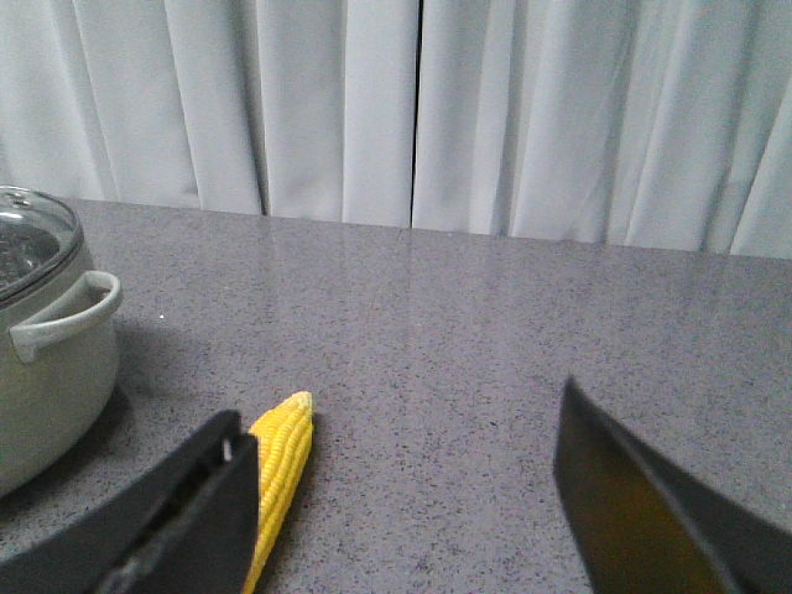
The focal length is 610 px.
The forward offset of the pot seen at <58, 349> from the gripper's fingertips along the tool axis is 23.3cm.
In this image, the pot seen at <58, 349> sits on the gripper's left.
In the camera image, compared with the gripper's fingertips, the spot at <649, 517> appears lower.
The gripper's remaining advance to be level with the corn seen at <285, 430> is 23.4cm.
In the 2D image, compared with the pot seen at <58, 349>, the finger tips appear lower.
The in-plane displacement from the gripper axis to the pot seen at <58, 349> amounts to 20.6cm to the left and 9.7cm down.
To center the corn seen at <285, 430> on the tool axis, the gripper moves 7.3cm to the left and 15.4cm down.
